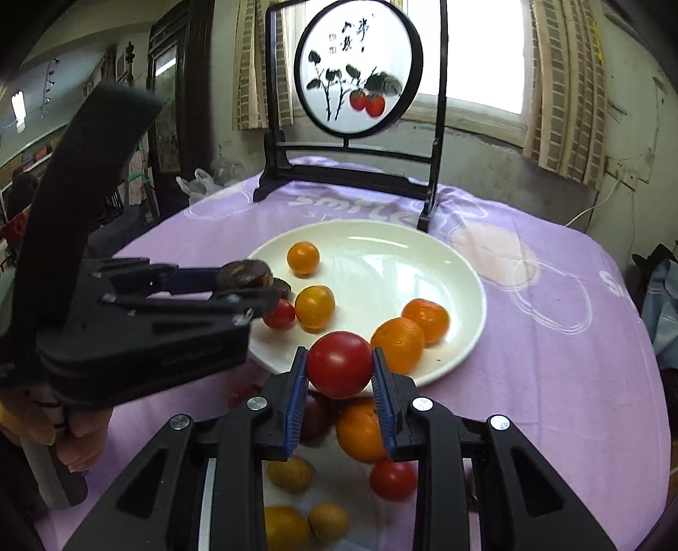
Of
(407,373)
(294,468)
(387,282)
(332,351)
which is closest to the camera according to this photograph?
(332,351)

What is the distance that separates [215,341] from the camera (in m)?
0.084

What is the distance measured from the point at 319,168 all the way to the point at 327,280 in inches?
12.05

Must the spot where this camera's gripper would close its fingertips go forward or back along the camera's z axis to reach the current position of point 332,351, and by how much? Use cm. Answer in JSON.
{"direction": "back", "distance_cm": 2.3}

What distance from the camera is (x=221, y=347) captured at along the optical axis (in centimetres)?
8.7

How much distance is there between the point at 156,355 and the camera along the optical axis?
0.208 ft

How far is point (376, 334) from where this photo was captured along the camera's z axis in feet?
0.641

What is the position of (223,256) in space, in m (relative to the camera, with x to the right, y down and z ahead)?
(-0.164, -0.045, 0.342)

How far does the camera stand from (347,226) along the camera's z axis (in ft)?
1.149

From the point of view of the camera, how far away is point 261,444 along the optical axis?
61 mm

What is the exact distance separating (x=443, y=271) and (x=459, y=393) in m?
0.146

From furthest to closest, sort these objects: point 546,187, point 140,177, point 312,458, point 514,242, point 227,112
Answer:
point 140,177 > point 227,112 > point 546,187 > point 514,242 > point 312,458

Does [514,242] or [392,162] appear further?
[392,162]

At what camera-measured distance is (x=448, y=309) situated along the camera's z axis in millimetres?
253

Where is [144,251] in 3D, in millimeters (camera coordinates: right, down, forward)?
(-336, -64, 354)

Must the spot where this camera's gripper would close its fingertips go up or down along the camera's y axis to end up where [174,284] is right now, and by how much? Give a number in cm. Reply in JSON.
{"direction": "up", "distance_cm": 3.9}

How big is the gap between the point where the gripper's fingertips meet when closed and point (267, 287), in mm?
68

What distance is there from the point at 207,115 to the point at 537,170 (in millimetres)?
1731

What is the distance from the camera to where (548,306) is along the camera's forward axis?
0.827ft

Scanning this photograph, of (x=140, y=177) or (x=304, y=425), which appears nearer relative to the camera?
(x=304, y=425)

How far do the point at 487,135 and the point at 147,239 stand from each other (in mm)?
1103

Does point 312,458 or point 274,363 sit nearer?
point 312,458

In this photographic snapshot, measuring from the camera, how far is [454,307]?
0.251 m

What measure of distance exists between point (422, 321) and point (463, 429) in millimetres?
144

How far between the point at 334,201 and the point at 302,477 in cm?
44.3

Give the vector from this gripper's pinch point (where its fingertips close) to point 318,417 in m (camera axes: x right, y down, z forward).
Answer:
(-0.015, 0.046, 0.023)

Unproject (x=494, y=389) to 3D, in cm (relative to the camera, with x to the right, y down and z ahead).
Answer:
(13.5, 8.8, 18.8)
